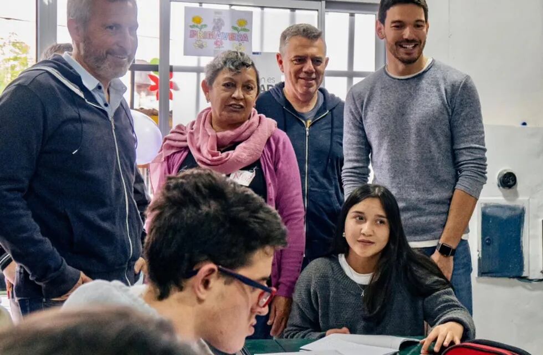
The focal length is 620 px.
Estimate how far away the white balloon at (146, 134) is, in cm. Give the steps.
Edge pixels: (133, 109), (139, 166)
Actual size ~ 29.3 cm
Apparent size = sqrt((139 - 133)**2 + (166 - 109)**2) = 57 px
Depth = focal length * actual size / apparent size = 620 * 29.3 / 57 = 318.7 cm
